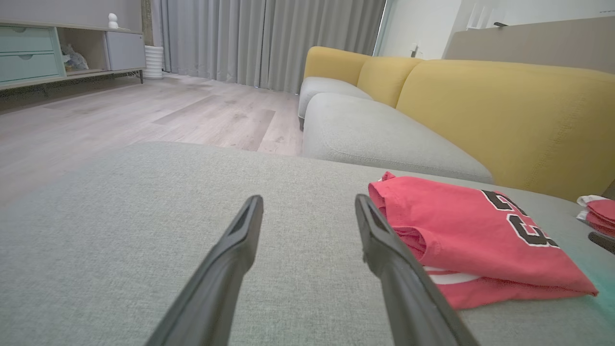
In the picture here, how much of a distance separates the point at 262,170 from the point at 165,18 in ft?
12.845

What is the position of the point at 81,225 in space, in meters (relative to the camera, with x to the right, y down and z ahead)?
(-0.218, 0.041, 0.218)

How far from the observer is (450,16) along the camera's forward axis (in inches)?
62.98

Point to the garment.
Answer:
(470, 240)

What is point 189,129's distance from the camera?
149.4 cm

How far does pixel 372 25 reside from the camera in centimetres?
313.2

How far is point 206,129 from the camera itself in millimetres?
1545

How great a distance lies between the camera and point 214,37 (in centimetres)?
316.6

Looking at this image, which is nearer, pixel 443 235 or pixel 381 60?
pixel 443 235

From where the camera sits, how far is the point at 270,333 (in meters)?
0.162

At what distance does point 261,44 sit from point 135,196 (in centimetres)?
356.0

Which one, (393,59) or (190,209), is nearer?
(190,209)

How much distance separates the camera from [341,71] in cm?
260.3

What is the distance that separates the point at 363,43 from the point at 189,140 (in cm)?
292.9

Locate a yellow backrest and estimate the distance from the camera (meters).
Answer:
(504,110), 0.746 meters

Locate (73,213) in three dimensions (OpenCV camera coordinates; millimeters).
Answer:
(-242, 31, 232)

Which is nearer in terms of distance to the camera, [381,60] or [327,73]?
[381,60]

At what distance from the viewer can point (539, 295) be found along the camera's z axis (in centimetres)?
21.1

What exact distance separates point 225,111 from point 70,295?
2029 millimetres
